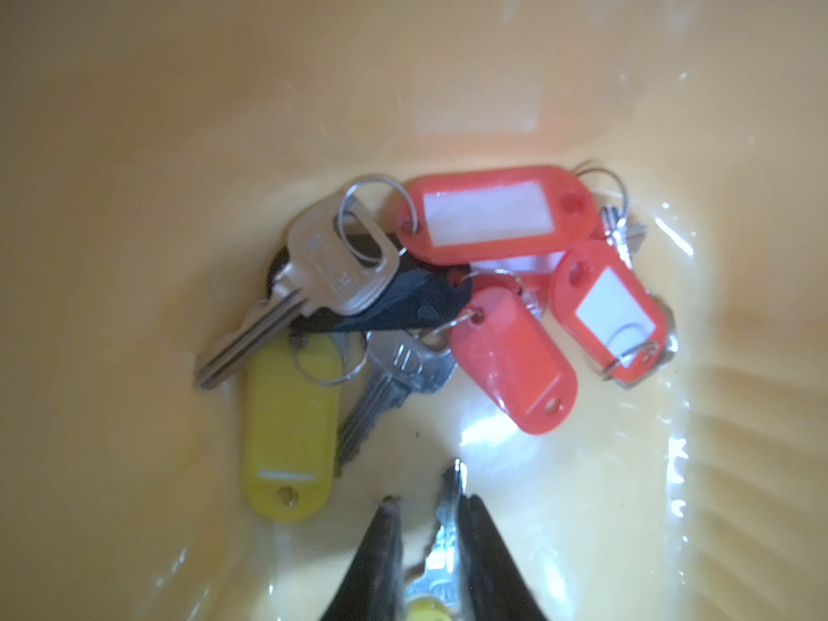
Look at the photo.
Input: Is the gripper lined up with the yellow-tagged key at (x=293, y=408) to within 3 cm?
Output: No
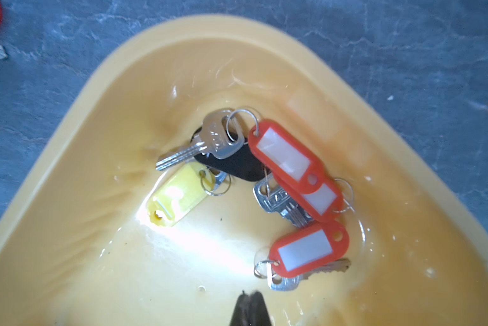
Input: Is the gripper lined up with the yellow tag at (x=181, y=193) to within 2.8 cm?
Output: No
